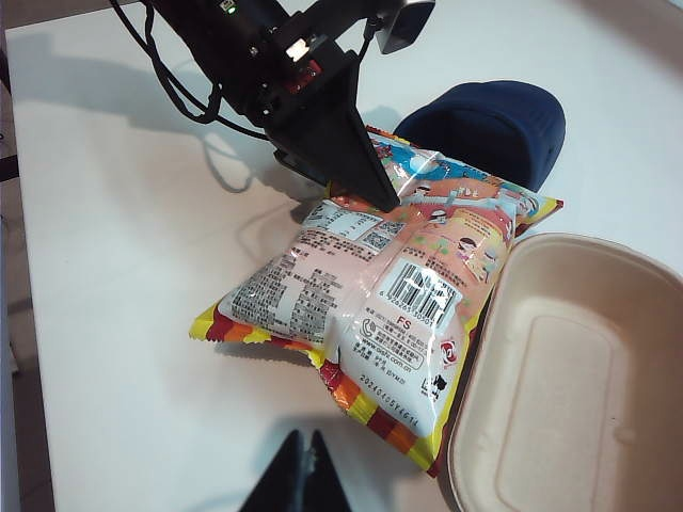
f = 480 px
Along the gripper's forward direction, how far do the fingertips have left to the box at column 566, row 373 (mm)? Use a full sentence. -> The along-axis distance from the fingertips to the box at column 566, row 373 works out to 152 mm.
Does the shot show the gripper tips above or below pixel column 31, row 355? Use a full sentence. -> The gripper tips appear below pixel column 31, row 355 in the shot.
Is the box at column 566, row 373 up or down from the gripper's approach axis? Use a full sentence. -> For pointing at the box at column 566, row 373, the required vertical shift in gripper coordinates is down.
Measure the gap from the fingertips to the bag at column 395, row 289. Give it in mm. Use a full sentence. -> The bag at column 395, row 289 lies roughly 134 mm from the fingertips.
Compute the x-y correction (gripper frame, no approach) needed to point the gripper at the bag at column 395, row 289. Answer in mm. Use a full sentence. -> Aligning the claw with the bag at column 395, row 289 in the gripper frame takes 28 mm right and 49 mm down.
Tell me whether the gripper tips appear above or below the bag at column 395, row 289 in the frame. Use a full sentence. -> In the frame, the gripper tips are below the bag at column 395, row 289.
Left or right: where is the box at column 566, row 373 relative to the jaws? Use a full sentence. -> In the photo, the box at column 566, row 373 is found to the right of the gripper.
